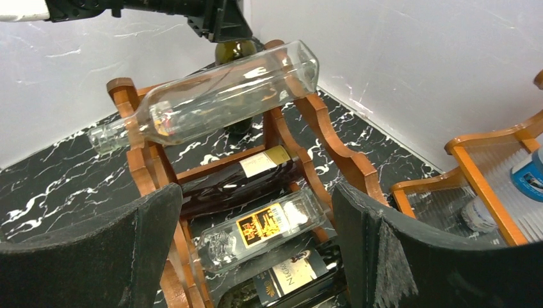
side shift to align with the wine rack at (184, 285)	Left 68 millimeters.
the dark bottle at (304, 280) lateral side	Right.
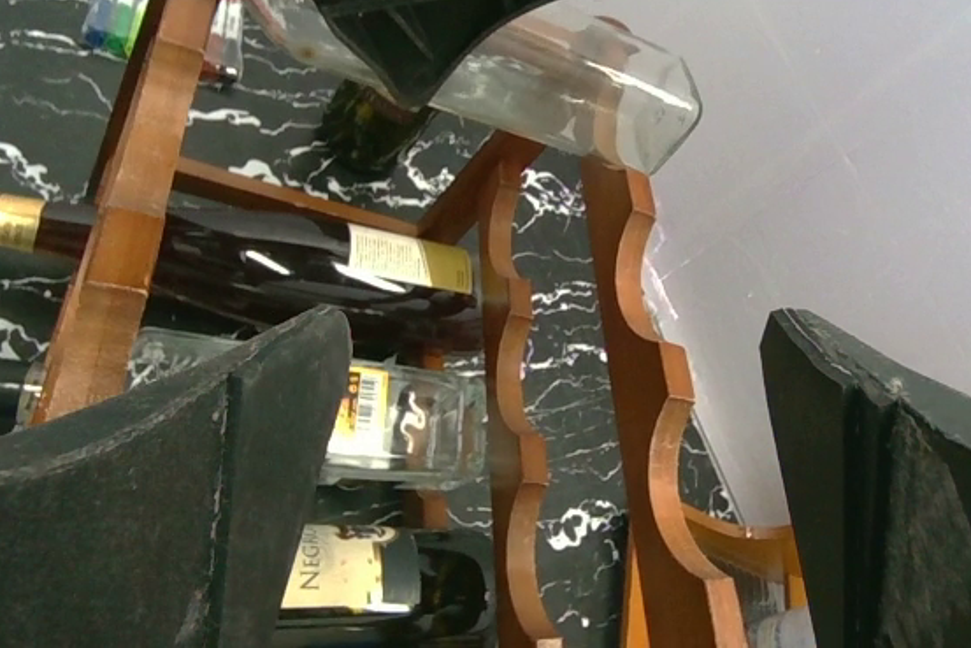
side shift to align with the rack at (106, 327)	Left 122 millimeters.
